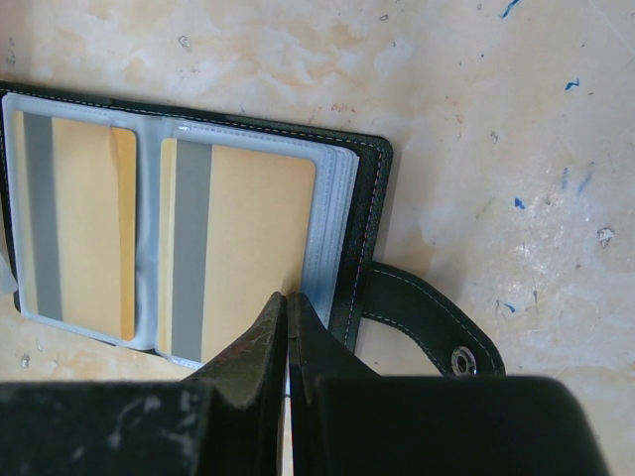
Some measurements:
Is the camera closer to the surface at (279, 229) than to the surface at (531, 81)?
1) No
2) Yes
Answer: 1) No
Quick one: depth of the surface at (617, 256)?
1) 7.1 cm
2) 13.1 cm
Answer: 2) 13.1 cm
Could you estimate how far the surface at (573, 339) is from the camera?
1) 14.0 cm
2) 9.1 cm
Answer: 1) 14.0 cm
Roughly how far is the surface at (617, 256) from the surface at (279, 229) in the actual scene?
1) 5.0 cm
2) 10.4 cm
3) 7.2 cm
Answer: 2) 10.4 cm
